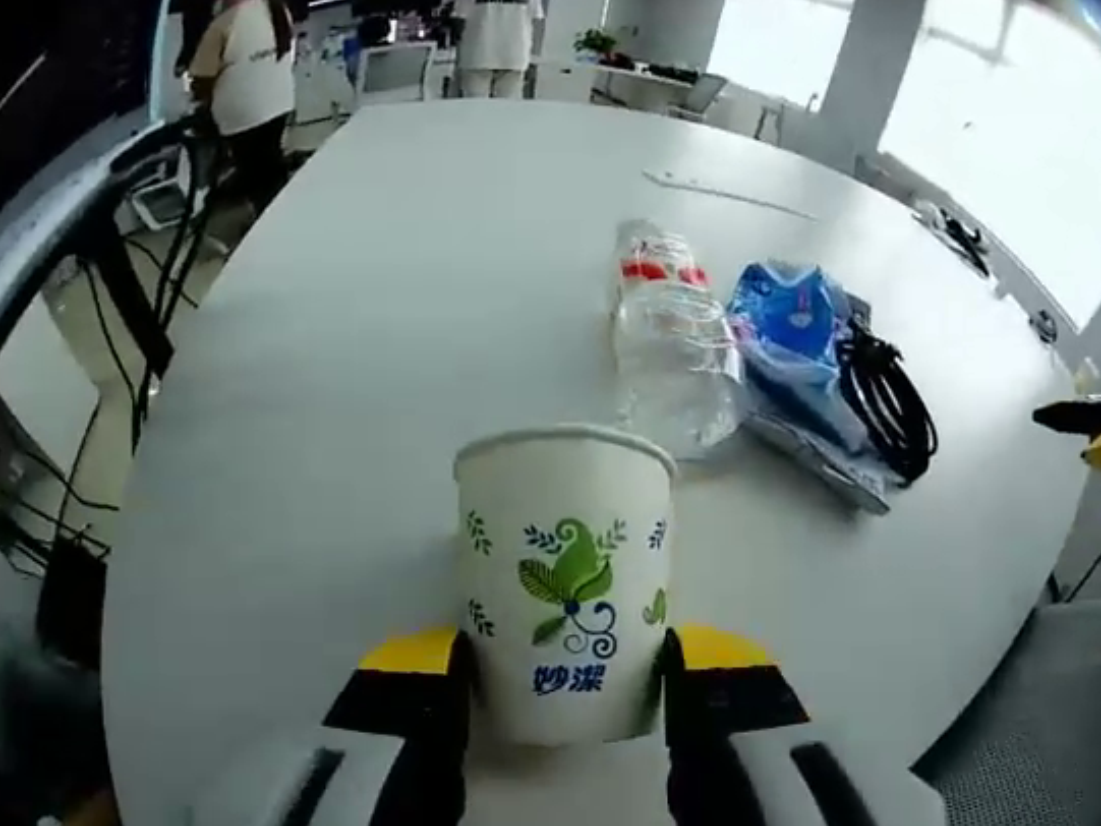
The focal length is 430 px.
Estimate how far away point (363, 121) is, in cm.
56.3
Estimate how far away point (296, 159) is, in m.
2.25
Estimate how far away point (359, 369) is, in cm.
20.7
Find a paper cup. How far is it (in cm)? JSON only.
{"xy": [564, 507], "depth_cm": 9.4}
